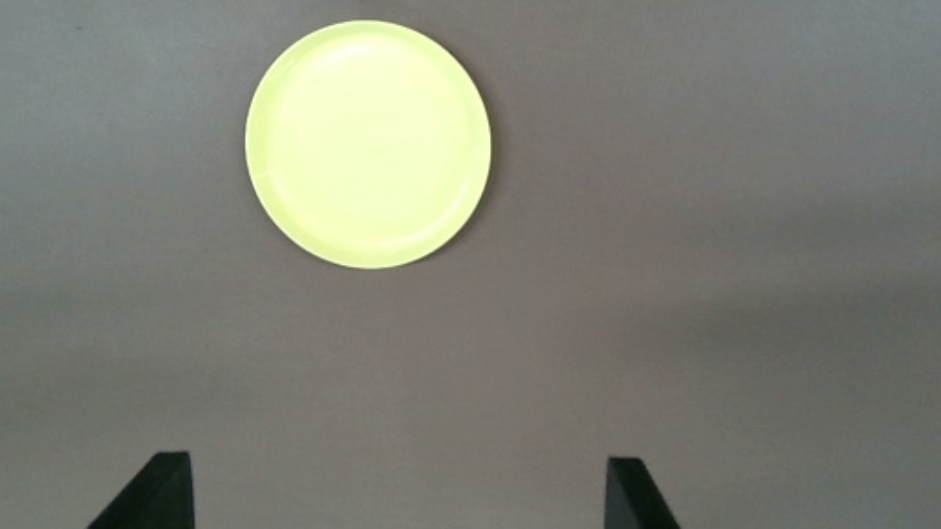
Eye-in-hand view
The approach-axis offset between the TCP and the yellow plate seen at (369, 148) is 0.389 metres.
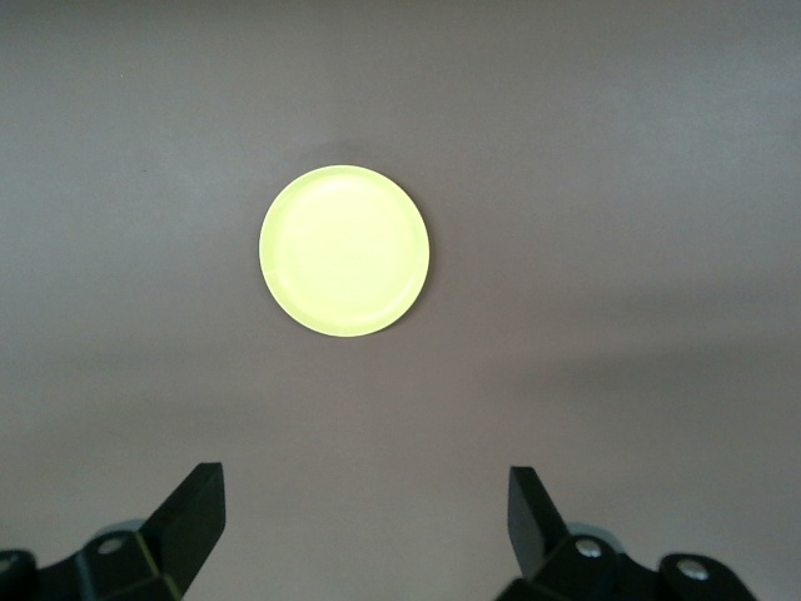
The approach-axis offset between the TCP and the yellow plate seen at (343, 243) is 0.387 metres.
